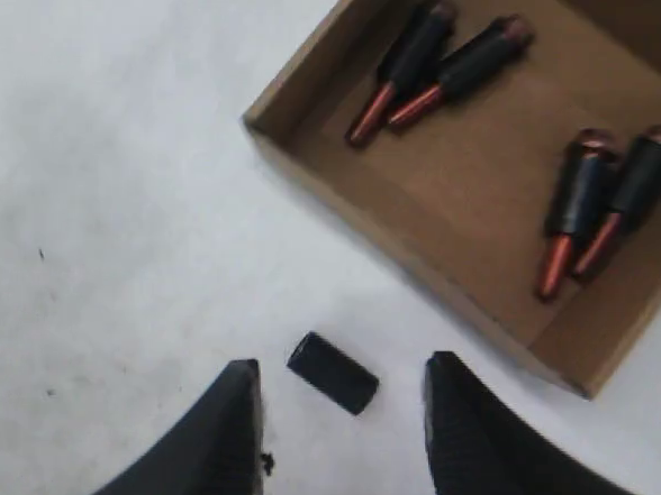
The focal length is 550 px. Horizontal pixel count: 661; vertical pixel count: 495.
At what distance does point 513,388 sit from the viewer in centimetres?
20.5

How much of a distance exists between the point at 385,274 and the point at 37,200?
120 mm

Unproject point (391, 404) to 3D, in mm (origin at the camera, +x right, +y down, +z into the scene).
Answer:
(22, 56, 201)

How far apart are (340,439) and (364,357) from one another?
30 mm

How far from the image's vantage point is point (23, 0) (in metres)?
0.182

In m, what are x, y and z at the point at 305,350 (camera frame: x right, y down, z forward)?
(-0.009, 0.036, 0.194)

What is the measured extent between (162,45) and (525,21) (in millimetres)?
127

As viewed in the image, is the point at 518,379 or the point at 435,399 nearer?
the point at 435,399

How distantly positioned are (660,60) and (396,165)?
0.339ft

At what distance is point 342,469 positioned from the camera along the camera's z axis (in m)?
0.201

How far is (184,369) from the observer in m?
0.194

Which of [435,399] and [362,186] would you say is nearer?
[435,399]

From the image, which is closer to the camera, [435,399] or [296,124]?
[435,399]

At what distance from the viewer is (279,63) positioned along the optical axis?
189 mm

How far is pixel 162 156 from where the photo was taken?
0.188m

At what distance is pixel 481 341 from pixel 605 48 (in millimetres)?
117

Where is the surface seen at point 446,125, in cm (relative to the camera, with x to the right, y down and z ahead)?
(4.2, -4.4, 19.6)

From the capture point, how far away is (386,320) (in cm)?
19.9

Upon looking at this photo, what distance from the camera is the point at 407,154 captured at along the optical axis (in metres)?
0.196

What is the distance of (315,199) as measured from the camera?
193 millimetres
